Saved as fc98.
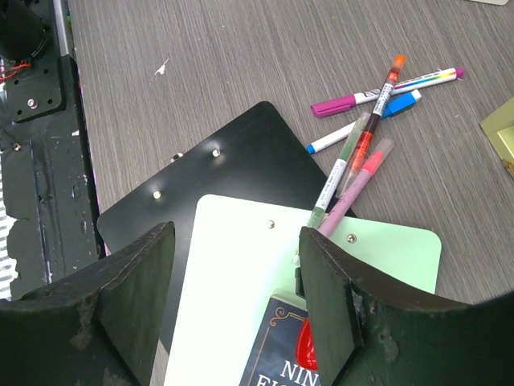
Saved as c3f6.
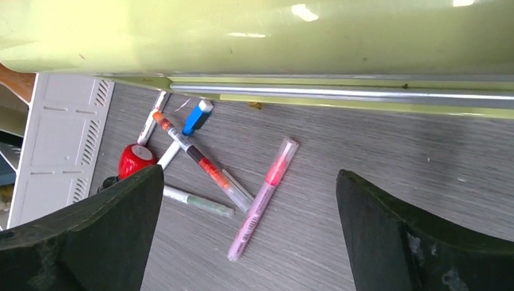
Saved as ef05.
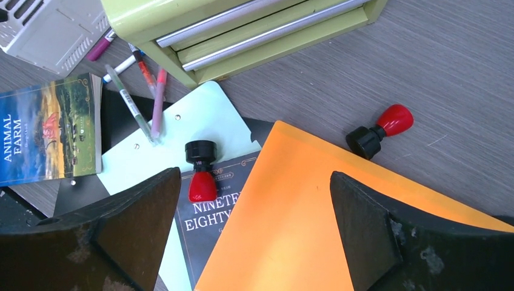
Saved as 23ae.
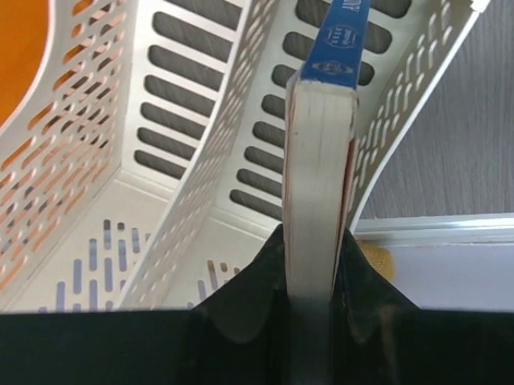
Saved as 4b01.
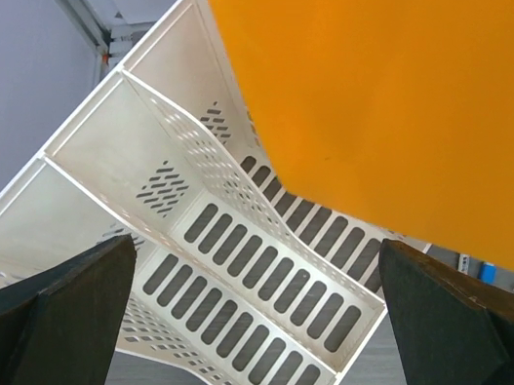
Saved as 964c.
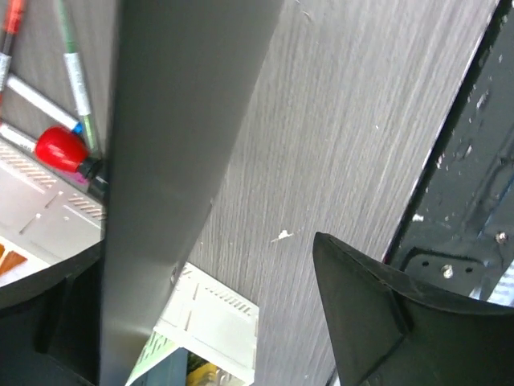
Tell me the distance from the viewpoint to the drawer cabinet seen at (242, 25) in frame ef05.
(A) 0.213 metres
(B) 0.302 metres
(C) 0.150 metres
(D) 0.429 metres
B
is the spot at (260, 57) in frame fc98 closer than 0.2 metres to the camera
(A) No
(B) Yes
A
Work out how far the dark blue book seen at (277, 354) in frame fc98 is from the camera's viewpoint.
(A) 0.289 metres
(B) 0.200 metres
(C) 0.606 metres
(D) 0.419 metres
A
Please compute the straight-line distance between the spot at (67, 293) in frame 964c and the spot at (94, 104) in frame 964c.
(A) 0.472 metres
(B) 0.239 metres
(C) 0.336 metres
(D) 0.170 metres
B
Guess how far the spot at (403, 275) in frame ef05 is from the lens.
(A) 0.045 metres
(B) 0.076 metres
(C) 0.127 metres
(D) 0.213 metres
B
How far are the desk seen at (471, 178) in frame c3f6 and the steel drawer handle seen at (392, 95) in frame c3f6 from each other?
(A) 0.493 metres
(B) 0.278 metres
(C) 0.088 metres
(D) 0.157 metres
C
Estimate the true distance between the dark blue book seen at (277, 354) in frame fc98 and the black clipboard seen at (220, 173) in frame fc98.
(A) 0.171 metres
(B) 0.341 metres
A
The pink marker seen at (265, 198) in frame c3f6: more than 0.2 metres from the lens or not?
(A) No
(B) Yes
B
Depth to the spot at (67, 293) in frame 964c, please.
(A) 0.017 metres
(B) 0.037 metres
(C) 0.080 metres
C
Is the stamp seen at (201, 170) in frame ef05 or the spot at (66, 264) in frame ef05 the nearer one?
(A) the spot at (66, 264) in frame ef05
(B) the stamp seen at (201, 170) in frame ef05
A
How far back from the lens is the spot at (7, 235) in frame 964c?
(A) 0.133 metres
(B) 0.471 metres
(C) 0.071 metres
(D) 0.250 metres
D
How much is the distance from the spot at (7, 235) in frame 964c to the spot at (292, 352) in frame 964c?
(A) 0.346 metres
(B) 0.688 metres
A
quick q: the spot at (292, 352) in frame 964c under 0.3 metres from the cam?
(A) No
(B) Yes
A
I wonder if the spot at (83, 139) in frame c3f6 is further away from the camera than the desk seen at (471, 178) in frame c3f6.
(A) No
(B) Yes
B
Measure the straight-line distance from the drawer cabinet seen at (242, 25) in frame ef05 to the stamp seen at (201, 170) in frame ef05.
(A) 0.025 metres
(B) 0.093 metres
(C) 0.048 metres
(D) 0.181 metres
D
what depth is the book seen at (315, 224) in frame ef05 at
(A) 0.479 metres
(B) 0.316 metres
B
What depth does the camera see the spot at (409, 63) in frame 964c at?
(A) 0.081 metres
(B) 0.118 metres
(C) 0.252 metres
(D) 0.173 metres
C
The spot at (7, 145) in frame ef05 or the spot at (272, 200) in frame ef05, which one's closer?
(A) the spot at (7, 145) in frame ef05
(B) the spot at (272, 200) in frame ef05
B
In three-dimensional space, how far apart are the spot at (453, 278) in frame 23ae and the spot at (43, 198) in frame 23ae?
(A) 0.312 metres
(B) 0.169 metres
A
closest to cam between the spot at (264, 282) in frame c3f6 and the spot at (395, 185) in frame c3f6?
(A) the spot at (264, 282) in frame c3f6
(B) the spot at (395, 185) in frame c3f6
B
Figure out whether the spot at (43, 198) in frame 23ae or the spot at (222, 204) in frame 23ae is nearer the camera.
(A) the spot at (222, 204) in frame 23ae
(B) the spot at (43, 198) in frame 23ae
B
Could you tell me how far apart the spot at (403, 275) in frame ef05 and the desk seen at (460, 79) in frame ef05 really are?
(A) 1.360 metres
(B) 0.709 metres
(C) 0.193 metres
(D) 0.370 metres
D
